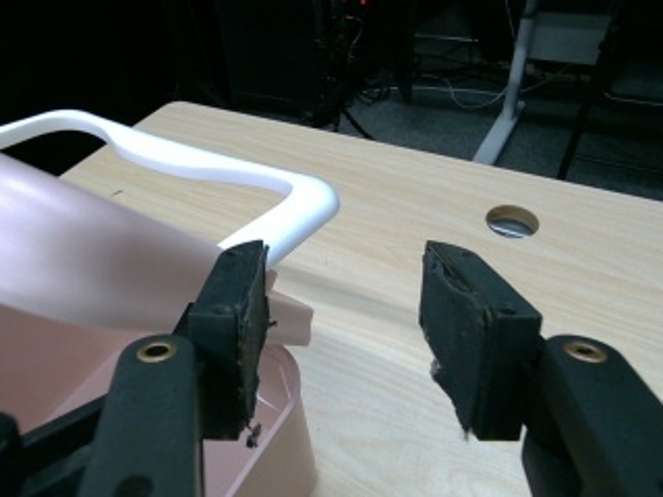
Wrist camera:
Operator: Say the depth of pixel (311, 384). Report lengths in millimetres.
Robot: Roughly 349 millimetres.
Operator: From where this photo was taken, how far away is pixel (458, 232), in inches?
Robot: Roughly 17.9 inches.
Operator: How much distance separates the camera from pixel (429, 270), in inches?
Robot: Roughly 3.7 inches.
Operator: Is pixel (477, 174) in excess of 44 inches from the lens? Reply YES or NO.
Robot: NO.
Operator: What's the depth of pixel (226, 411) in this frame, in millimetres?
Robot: Roughly 74 millimetres.
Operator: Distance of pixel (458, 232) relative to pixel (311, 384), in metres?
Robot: Roughly 0.214 metres.
